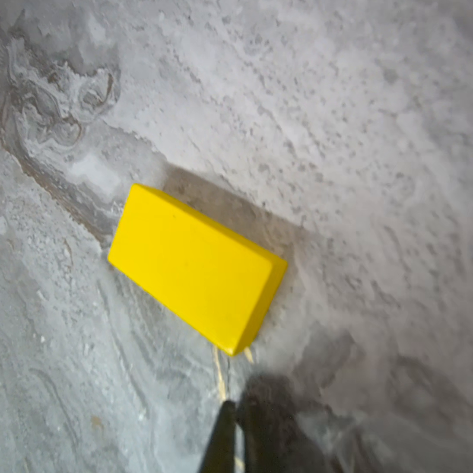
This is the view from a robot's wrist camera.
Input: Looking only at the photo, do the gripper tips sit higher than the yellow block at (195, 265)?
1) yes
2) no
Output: 2) no
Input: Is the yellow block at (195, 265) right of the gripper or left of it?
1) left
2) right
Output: 1) left
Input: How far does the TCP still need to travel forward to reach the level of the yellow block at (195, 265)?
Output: 0.6 in
